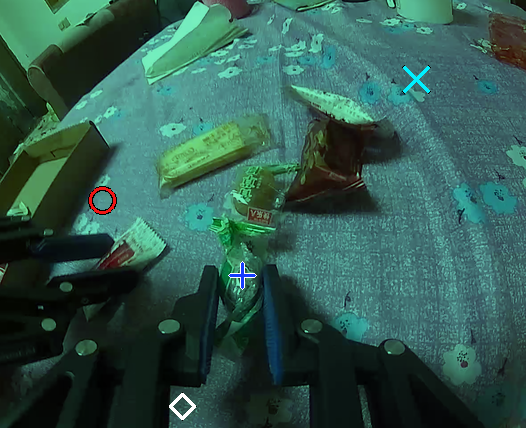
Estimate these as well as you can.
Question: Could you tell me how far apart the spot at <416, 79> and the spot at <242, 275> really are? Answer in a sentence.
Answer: Taking depth into account, the spot at <416, 79> and the spot at <242, 275> are 21.2 cm apart.

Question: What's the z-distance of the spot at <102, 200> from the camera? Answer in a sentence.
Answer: Seen from the camera, the spot at <102, 200> lies at a depth of 21.4 cm.

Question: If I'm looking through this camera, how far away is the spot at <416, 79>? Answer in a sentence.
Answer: The distance between the lens and the spot at <416, 79> is 18.7 cm.

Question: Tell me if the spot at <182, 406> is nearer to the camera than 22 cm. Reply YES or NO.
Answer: YES

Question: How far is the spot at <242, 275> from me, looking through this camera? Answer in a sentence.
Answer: The distance from the camera to the spot at <242, 275> comes out to 11.4 cm.

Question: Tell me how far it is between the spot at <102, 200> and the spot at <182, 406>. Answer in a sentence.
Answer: distance from the spot at <102, 200> to the spot at <182, 406> is roughly 18.4 cm

